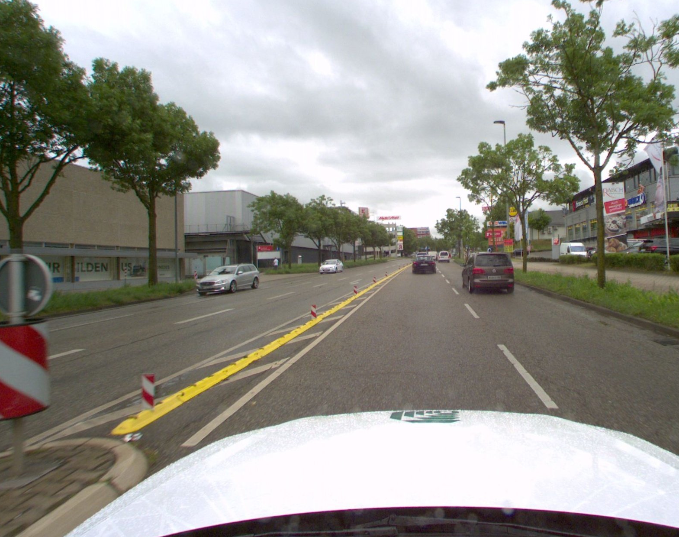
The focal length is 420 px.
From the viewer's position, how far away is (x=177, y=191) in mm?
27255

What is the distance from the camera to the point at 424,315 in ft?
35.0

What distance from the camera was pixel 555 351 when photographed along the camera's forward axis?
612 centimetres

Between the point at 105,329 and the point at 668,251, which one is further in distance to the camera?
the point at 668,251

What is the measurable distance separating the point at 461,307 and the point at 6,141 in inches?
635

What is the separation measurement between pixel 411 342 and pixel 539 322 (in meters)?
3.30

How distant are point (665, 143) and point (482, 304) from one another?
26.8 ft

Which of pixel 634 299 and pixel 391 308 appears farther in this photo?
pixel 391 308

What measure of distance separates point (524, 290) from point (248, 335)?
11544 mm

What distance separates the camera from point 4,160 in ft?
55.6

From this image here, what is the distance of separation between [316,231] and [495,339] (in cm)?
4652

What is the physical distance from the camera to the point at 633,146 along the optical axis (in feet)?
33.5

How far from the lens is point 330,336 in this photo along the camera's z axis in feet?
27.8

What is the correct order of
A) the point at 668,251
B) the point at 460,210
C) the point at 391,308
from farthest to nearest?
the point at 460,210, the point at 668,251, the point at 391,308

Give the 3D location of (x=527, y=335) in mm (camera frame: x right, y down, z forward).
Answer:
(3540, 1249, 7422)

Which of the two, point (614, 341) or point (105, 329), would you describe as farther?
point (105, 329)

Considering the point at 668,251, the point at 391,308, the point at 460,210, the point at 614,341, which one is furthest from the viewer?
the point at 460,210

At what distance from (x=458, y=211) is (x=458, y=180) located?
38.4 m

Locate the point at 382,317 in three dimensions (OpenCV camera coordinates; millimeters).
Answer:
(1127, 1207, 10504)

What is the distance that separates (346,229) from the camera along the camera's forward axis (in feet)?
212

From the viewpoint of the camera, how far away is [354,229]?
6485cm

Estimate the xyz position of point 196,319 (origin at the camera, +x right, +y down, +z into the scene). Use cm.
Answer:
(-387, 139, 1289)

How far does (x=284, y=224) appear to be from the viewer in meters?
55.5
